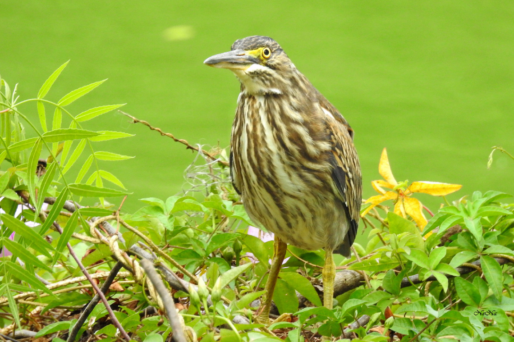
- What is the distance between the camera and the yellow flower? I need it in cm.
= 89.5
- What is the distance between the camera and the bird? I need it in cm.
= 82.7
- What is the distance between the camera and the spot at pixel x=323, y=137? I need it in cm.
= 84.3
- What is the distance between the camera and the spot at pixel x=269, y=72? I need it in cm.
= 84.1
- What is the distance between the camera and the spot at pixel x=306, y=202? I need it in cm.
= 84.8
- What is the distance between the camera and the spot at pixel x=413, y=239? I need it in cm.
= 77.3
- Distance, the spot at pixel x=323, y=137 to the bird seen at x=290, y=158? I need it in cm.
= 4.2
